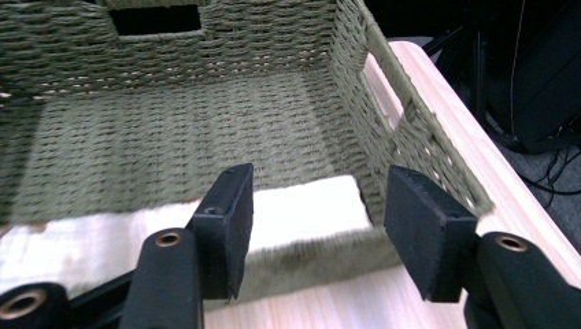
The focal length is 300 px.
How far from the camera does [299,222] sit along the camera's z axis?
10.70 inches

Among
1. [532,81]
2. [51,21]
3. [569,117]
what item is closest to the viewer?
[51,21]

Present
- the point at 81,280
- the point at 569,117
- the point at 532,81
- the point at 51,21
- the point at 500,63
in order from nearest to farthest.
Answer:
the point at 81,280 < the point at 51,21 < the point at 569,117 < the point at 532,81 < the point at 500,63

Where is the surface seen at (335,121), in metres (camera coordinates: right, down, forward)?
(0.051, -0.049, 0.342)

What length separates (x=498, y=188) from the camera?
0.310 meters

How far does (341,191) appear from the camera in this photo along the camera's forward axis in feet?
0.959

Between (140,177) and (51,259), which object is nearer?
(51,259)

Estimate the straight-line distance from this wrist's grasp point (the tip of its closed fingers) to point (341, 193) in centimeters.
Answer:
18.4

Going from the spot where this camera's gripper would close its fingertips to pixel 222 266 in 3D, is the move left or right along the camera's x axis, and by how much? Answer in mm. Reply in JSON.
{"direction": "left", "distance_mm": 25}

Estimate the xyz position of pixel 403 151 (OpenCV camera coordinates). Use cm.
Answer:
(9.0, -1.0, 23.5)

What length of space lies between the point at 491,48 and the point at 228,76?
1281 mm

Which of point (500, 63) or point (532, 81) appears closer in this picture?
point (532, 81)

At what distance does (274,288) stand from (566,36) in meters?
1.271

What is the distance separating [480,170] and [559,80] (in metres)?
1.018

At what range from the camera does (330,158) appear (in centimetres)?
31.4

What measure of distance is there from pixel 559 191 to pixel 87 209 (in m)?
1.553

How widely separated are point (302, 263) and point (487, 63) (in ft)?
4.408

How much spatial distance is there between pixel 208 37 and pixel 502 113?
131.7 cm

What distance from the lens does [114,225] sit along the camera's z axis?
0.816 ft

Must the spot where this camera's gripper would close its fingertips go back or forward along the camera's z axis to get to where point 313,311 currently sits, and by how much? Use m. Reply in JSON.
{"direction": "forward", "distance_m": 0.122}

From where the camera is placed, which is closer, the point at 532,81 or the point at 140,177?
the point at 140,177

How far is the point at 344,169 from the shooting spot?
30.8 cm

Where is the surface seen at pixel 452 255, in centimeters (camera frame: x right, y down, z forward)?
(3.9, 2.2, 7.1)

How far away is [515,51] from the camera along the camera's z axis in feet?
3.650

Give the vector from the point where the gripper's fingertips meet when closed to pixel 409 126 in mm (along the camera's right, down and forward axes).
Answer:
(80, -35, 109)

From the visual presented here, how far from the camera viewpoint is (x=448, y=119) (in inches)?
14.22

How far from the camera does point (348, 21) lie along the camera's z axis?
29.7cm
